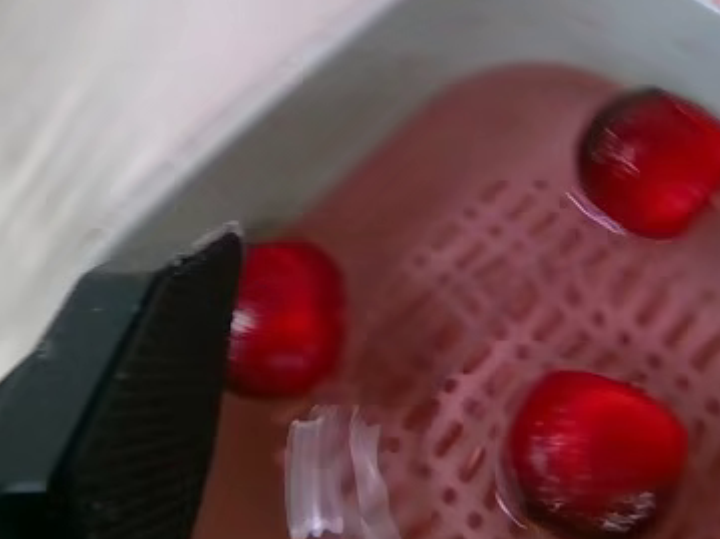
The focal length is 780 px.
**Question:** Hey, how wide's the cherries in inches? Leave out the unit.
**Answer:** 1.2

